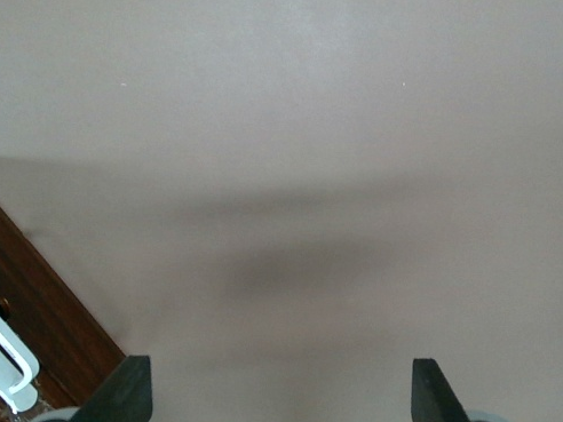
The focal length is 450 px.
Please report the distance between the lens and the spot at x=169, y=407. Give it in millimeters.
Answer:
Roughly 654mm from the viewpoint.
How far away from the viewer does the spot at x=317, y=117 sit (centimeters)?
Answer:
Estimated at 53.7cm.
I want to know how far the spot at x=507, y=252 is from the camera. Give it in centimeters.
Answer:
About 57.6cm.
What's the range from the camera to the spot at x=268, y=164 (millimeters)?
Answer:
Looks like 555mm.
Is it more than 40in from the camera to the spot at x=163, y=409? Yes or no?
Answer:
no
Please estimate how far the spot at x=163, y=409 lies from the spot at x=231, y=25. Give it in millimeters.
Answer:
I get 533mm.
